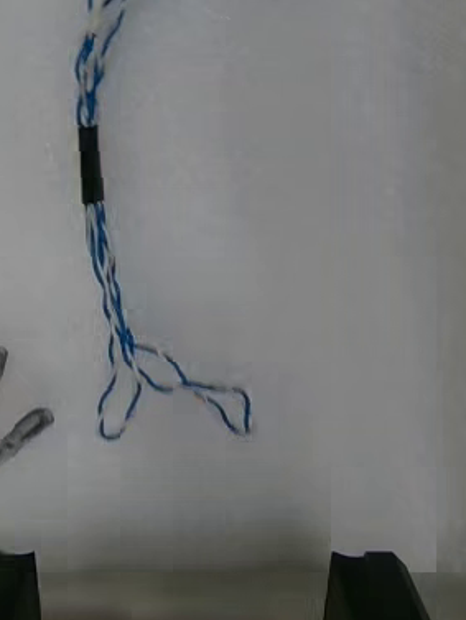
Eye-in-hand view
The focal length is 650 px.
### What's farther from the viewpoint: point (368, 510) or point (399, 30)?
Point (368, 510).

### Say how much deeper point (228, 563) sits than point (316, 211).
0.025 metres.

### How far from the camera would you say point (147, 296) is?
0.173 metres.

### Can you estimate how far point (316, 211) is from point (228, 563)?
0.102 metres.

### Depth to point (265, 434), please.
0.179 metres.

### How far from the camera would you say point (25, 334) is?
0.179 metres.

### Straight-line distance, point (399, 30) to point (25, 334)?
0.125 metres.

